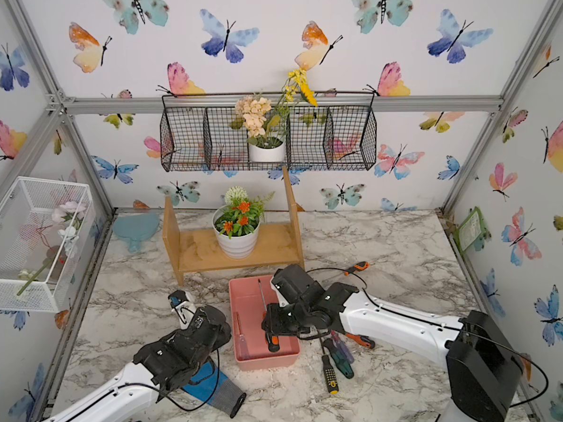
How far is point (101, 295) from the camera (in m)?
1.023
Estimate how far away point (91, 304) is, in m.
1.005
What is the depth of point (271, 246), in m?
1.041
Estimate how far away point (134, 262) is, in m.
1.099
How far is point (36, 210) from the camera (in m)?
0.814
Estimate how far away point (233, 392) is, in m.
0.821
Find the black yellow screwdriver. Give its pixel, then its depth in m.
(332, 379), 0.847 m
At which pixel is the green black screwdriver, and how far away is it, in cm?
(340, 361), 87.0 cm
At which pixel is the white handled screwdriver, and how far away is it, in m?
(242, 351), 0.906 m
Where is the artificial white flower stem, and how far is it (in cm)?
(69, 211), 76.9 cm
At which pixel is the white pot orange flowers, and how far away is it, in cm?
(236, 223), 90.1 cm
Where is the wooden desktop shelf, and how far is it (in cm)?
(278, 244), 104.9 cm
